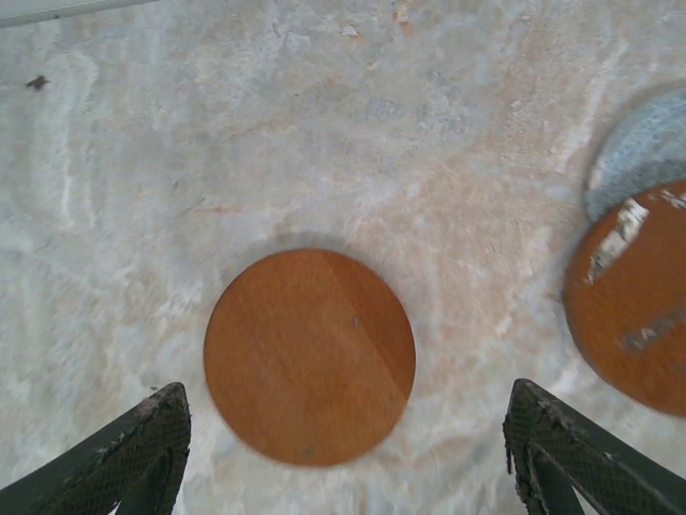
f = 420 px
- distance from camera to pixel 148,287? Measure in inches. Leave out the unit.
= 9
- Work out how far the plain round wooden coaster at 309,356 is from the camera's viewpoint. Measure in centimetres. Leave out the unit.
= 21
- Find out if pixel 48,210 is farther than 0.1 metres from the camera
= yes
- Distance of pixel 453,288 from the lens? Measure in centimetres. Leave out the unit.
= 22
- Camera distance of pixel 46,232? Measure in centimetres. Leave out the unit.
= 25
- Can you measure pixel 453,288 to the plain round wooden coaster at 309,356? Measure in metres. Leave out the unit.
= 0.08
